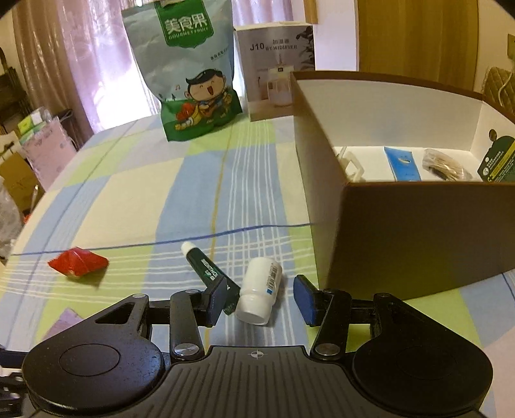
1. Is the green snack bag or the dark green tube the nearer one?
the dark green tube
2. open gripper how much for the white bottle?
2.7 cm
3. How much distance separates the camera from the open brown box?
10.2 cm
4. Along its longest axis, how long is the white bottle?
5.2 cm
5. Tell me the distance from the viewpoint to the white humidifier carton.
34.8 cm
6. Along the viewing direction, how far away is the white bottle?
16.4 cm
